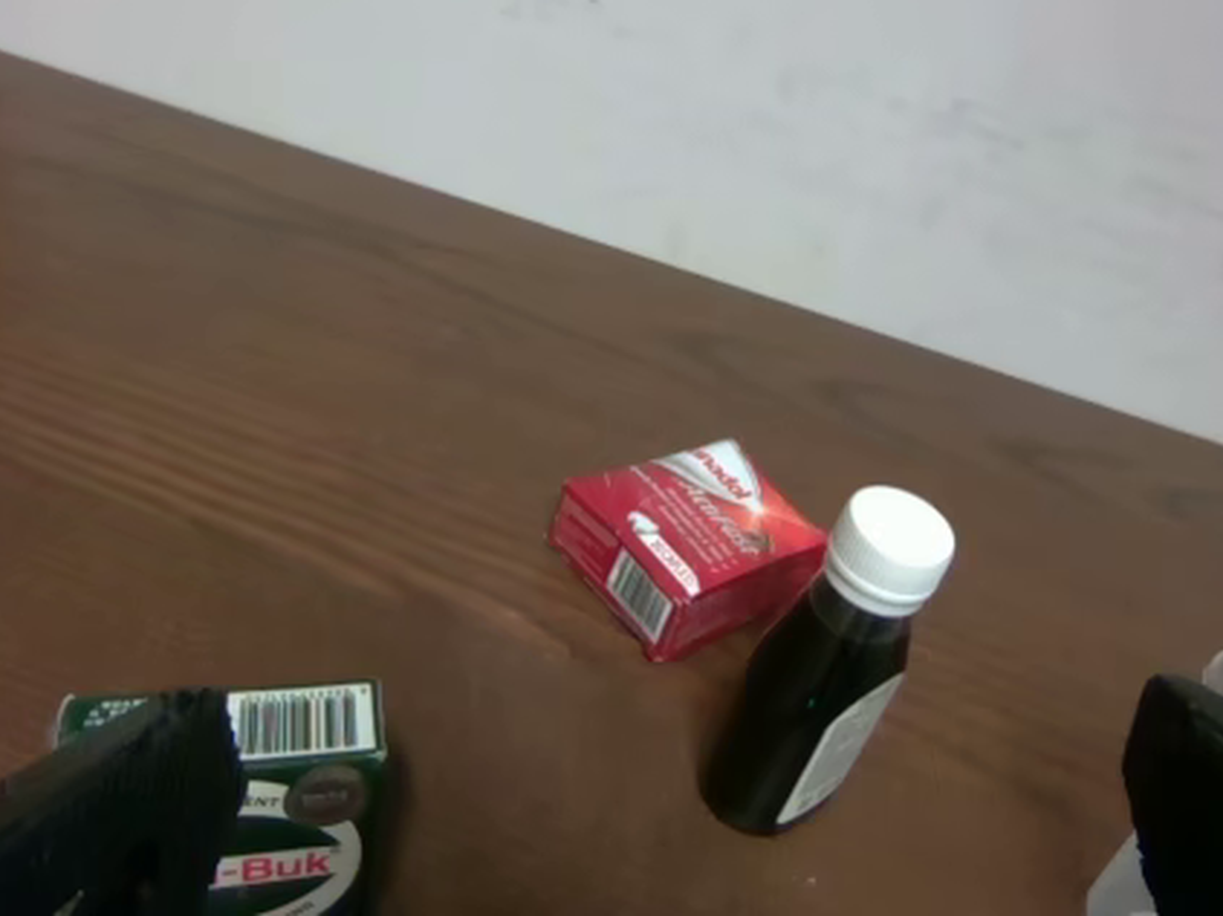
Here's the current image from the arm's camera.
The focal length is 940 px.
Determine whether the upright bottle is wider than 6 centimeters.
no
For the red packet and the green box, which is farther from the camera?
red packet
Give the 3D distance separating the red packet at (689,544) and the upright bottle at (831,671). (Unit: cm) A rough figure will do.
9
